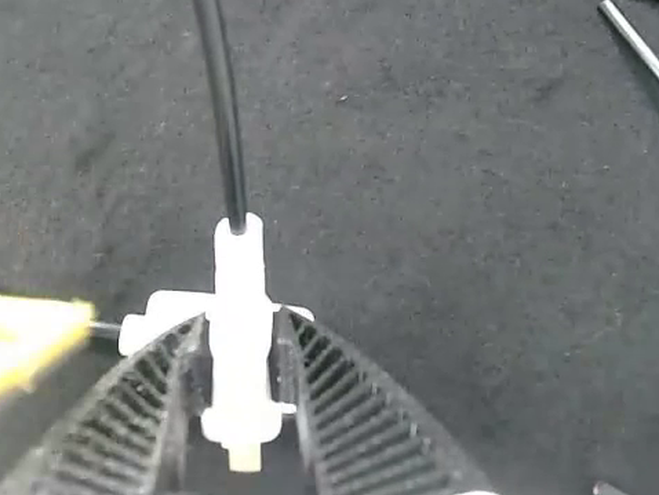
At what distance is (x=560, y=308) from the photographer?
0.677 ft

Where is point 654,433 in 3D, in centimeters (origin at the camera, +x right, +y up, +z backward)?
(9.9, -5.7, -20.0)

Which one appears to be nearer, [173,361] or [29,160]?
[173,361]

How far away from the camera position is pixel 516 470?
0.194m

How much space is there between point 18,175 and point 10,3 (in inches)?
2.55

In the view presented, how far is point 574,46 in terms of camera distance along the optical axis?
0.745ft

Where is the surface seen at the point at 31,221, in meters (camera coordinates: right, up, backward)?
(-0.097, 0.009, -0.199)

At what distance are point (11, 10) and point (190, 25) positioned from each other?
0.063 meters

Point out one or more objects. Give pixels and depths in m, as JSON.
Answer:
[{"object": "small white two-prong plug", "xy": [240, 264], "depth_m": 0.116}]

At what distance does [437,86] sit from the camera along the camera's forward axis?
0.722 feet

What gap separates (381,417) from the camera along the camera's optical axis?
0.318 feet

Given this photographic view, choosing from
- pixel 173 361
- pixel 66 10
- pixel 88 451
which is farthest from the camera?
pixel 66 10

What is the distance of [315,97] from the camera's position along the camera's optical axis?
0.216m

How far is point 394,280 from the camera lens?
8.03 inches

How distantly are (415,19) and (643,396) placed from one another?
14.5 centimetres

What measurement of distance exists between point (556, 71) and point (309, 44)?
86 millimetres

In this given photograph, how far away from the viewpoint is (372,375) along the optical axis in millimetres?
105

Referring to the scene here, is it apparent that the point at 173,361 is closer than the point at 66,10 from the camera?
Yes
